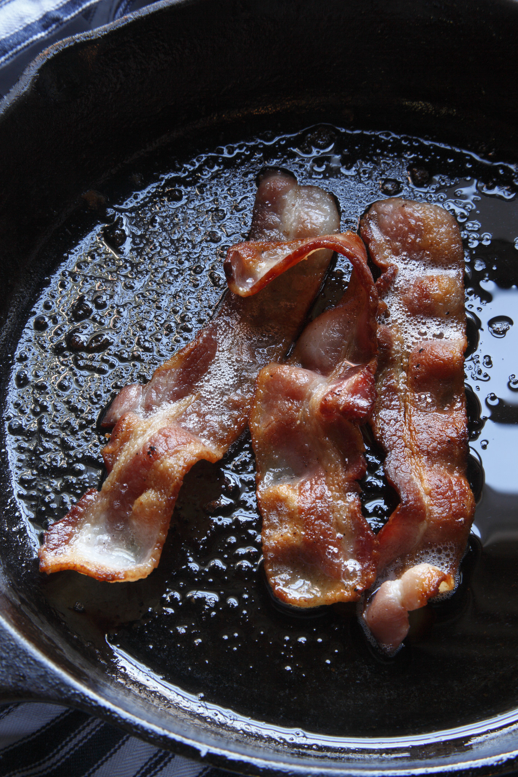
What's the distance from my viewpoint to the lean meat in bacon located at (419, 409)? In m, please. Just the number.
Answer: 0.277
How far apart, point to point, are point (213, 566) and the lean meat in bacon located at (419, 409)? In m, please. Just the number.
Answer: 0.089
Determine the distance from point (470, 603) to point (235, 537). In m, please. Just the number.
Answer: 0.081
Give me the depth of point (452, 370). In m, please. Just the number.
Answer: 0.276
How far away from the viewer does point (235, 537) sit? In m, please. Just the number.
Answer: 0.271
